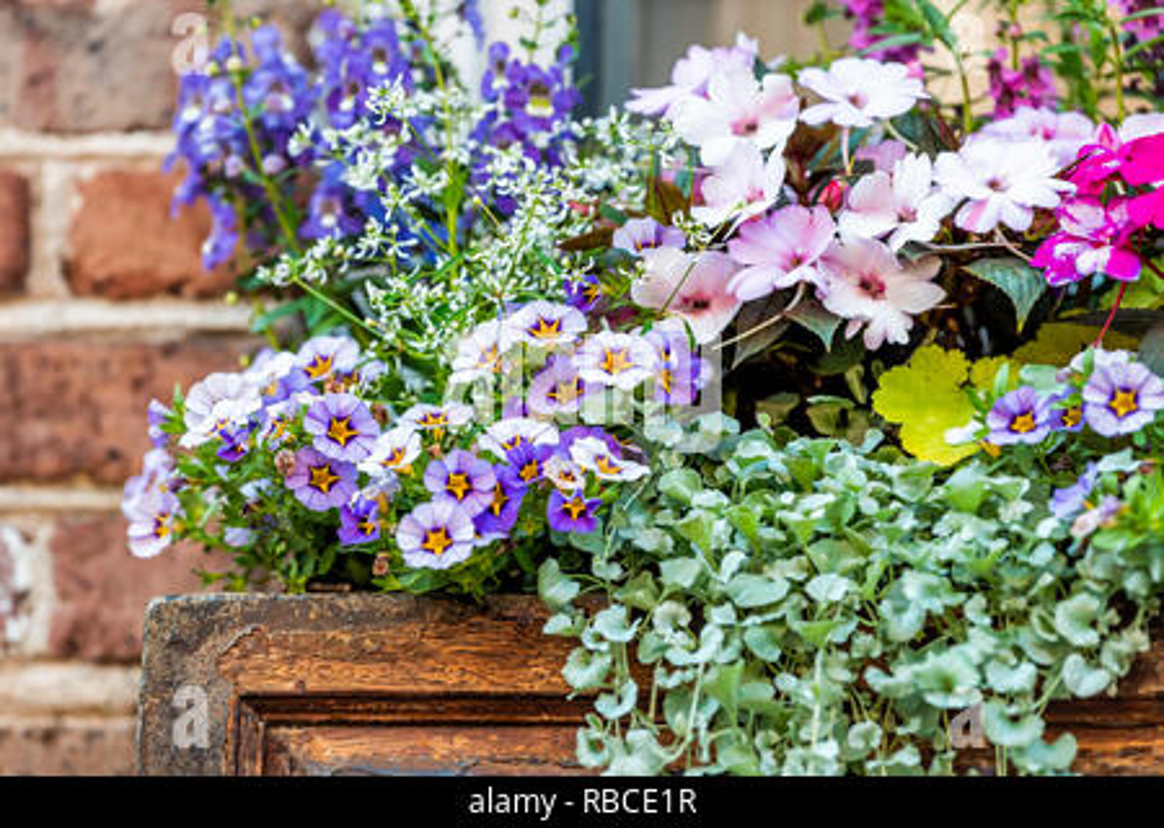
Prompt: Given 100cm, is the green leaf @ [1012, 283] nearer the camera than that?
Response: yes

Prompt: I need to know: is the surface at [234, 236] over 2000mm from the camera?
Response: no

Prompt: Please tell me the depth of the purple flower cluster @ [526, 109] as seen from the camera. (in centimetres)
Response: Roughly 102.7cm.

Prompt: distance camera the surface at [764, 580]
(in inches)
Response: Depth: 31.3in.

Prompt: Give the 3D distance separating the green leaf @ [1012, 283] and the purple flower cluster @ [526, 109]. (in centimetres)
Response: About 30.6cm, straight-line.

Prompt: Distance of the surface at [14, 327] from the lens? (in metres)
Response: Around 1.116m.

